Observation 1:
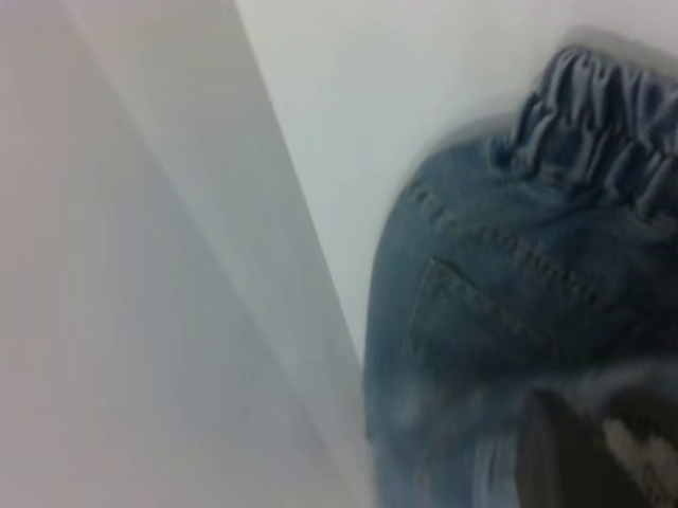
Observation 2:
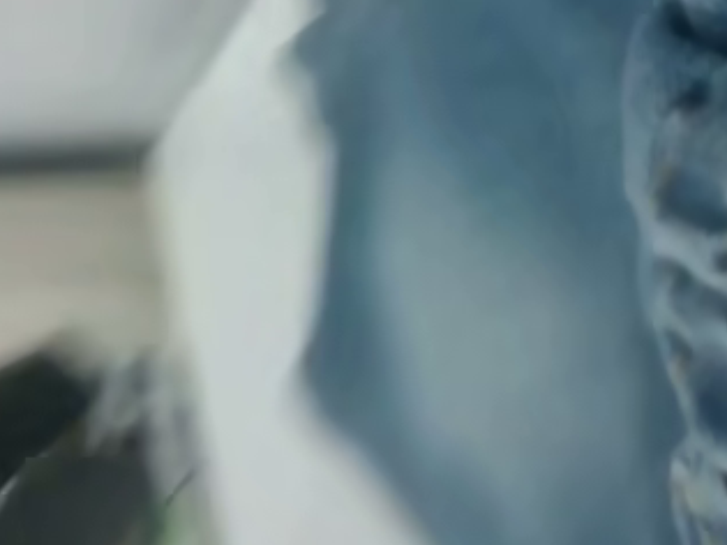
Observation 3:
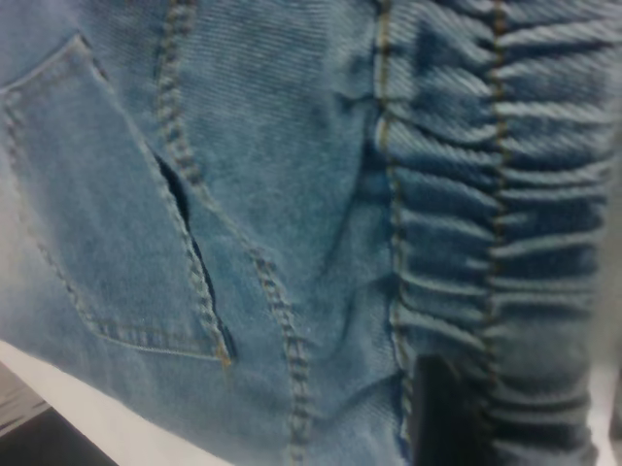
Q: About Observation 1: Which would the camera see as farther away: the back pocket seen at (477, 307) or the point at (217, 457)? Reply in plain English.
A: Between the point at (217, 457) and the back pocket seen at (477, 307), the one that lies farther from the camera is the point at (217, 457).
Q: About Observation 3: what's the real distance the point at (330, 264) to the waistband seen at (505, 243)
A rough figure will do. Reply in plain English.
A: The distance from the point at (330, 264) to the waistband seen at (505, 243) is 5 centimeters.
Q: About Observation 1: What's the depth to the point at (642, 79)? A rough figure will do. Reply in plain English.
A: Measured from the camera, the point at (642, 79) is 18 centimeters away.
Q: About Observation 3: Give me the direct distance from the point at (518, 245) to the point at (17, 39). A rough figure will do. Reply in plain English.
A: From the point at (518, 245) to the point at (17, 39) it is 21 centimeters.
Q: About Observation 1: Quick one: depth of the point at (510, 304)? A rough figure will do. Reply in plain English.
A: Measured from the camera, the point at (510, 304) is 29 centimeters away.
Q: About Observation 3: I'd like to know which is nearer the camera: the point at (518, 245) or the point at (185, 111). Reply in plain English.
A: Comparing how far the point at (518, 245) and the point at (185, 111) are from the camera, the nearer is the point at (518, 245).
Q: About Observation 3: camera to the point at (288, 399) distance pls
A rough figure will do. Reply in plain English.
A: Relative to the camera, the point at (288, 399) sits at a depth of 19 centimeters.
